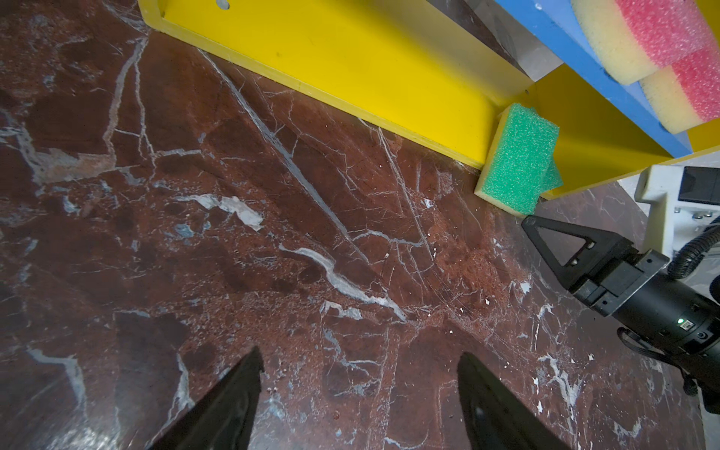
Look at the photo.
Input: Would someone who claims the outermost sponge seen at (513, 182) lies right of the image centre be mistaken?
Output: no
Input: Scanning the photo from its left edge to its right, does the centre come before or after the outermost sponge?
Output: before
